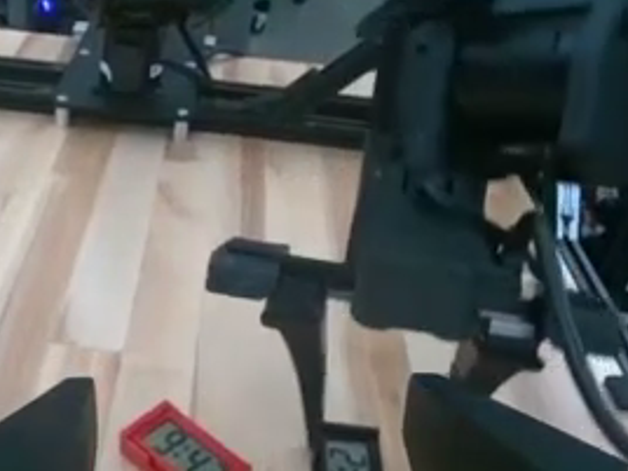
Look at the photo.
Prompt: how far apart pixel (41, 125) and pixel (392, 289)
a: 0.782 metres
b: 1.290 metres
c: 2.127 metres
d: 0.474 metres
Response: d

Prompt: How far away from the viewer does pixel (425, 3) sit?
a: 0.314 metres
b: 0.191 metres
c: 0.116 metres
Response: a

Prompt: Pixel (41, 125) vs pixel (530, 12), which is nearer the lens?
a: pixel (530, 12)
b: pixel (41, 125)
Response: a

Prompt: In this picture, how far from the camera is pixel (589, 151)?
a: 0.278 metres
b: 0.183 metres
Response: a

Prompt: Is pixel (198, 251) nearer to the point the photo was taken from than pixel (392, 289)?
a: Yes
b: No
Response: b

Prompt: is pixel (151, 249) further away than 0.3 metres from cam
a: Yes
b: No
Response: a

